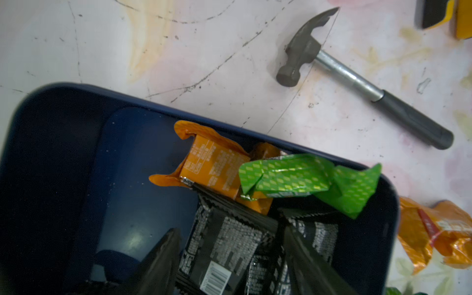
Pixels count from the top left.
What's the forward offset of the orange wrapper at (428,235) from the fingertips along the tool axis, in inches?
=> About 0.8 in.
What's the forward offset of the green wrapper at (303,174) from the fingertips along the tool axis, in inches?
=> About 0.6 in.
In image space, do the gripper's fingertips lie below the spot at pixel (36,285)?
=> No.
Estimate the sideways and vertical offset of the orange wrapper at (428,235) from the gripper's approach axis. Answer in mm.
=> Move 150 mm to the right and 28 mm down.
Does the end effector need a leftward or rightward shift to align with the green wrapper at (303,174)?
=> Looks like right.
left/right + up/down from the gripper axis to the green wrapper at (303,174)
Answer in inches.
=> The in-plane displacement from the gripper axis to the green wrapper at (303,174) amounts to 1.6 in to the right and 1.2 in up.
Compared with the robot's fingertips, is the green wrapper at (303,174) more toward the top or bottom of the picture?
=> The green wrapper at (303,174) is closer to the top edge than the robot's fingertips.
